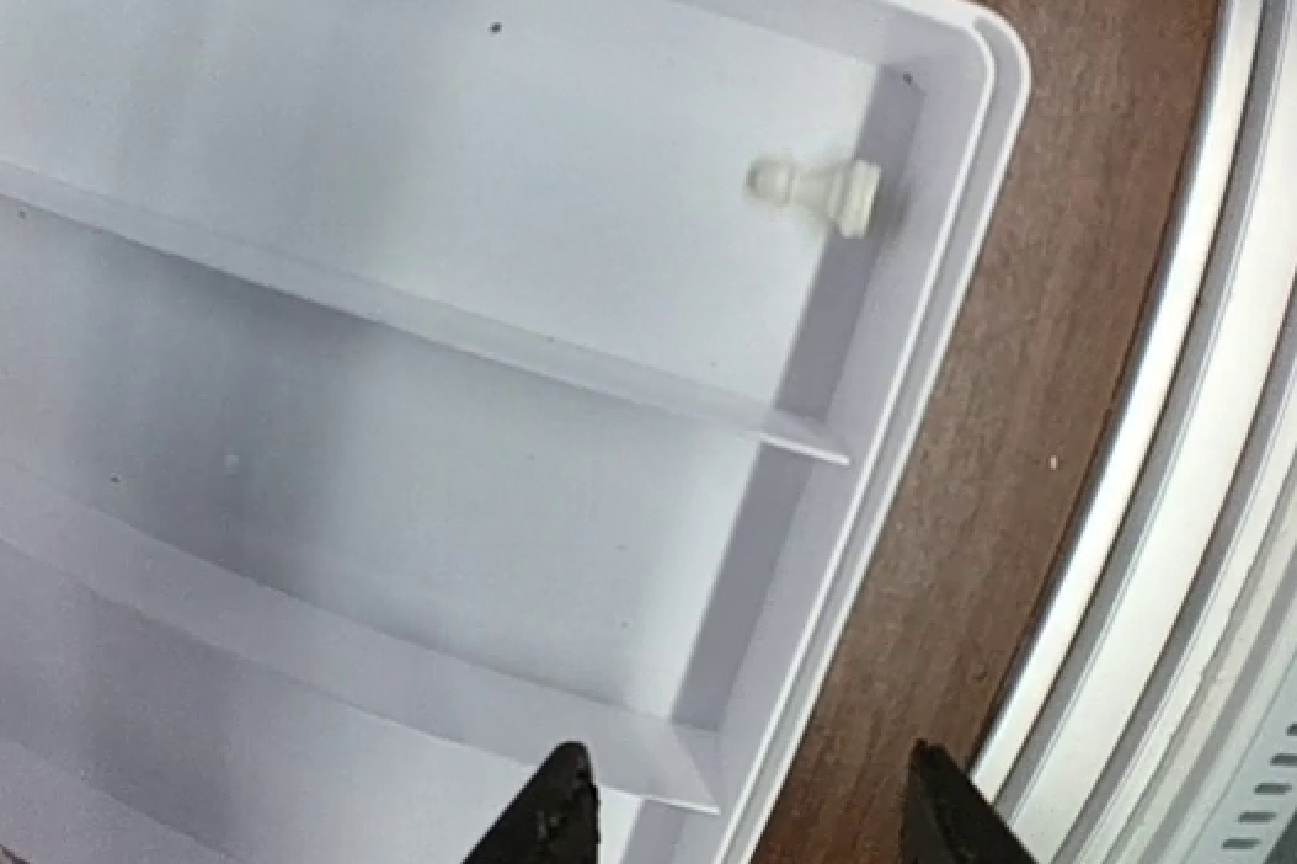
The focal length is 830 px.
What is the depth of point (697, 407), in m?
0.16
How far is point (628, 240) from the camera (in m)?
0.17
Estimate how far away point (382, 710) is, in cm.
15.1
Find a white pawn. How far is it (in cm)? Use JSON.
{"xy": [838, 190], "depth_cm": 17.0}
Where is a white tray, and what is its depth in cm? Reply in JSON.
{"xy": [407, 429], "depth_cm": 17.2}
